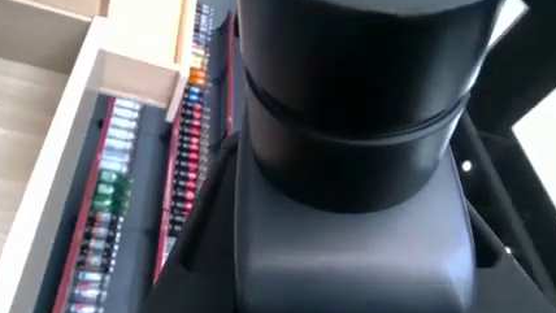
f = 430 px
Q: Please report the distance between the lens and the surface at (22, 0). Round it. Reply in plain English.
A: 75 cm from the camera.
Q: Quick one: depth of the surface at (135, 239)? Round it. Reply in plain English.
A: Approximately 65 cm.
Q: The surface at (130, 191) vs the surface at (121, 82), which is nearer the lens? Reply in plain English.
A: Pretty sure it's the surface at (130, 191).
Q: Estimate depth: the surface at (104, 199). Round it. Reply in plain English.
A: Maybe 67 cm.
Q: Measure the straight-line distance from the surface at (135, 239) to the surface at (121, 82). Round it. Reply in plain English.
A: About 40 cm apart.
